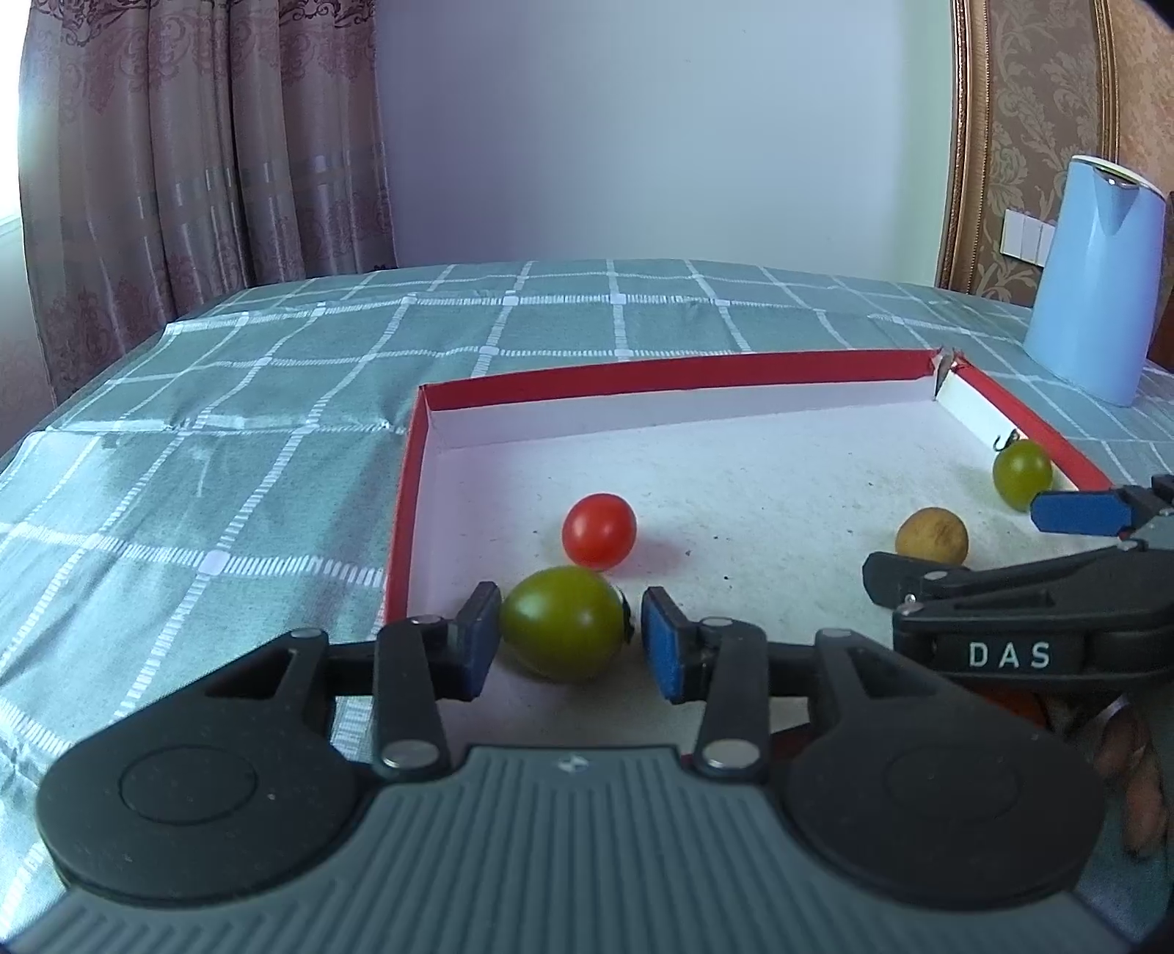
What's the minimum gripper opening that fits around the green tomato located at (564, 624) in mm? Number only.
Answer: 32
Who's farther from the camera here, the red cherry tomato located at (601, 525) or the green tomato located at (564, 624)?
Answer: red cherry tomato
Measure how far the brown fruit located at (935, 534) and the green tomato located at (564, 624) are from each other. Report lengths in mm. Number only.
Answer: 145
